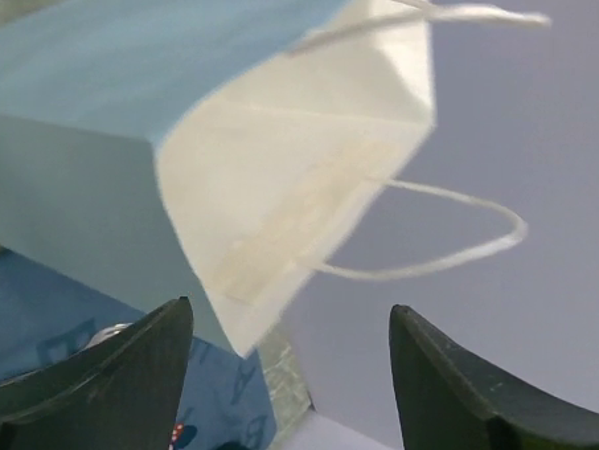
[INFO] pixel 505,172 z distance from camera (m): 0.40
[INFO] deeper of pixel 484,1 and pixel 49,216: pixel 484,1
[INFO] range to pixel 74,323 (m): 0.46
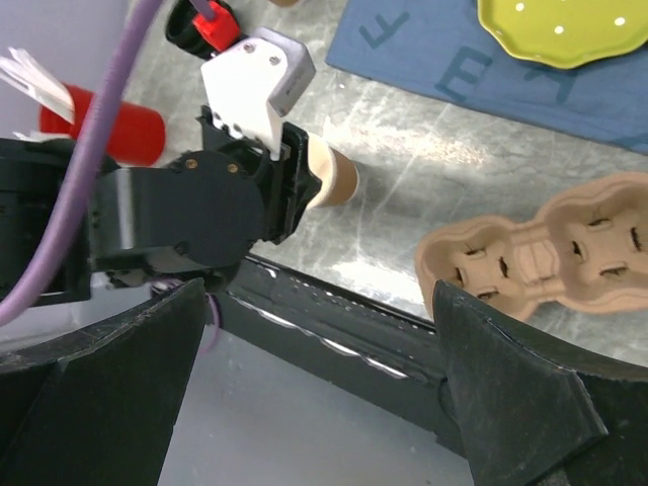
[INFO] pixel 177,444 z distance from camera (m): 0.69
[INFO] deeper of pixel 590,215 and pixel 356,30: pixel 356,30
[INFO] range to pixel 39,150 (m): 0.20
